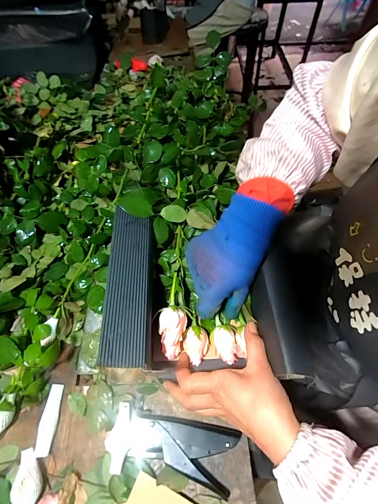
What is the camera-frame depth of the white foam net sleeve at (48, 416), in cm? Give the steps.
Opposite edges: (58, 383), (40, 458)
True size across the line of sight ≈ 11.5 cm
Size in the image = √((58 − 40)² + (458 − 383)²) = 77 px
Focal length ≈ 270 px
Distance from the camera = focal length × true size ÷ size in the image = 270 × 11.5 ÷ 77 = 40.3 cm
